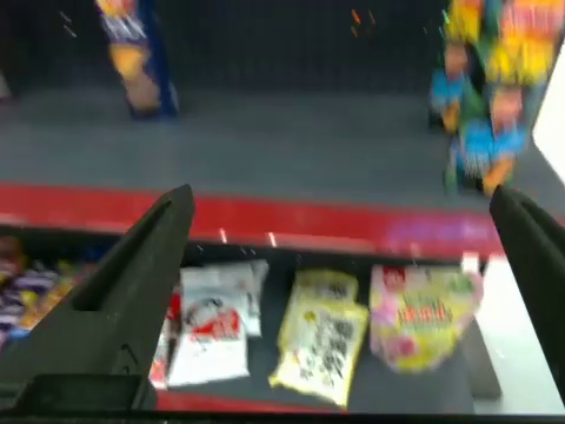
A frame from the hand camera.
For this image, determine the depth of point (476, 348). ~122.9 cm
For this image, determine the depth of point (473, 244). ~34.4 cm
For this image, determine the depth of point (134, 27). ~46.3 cm
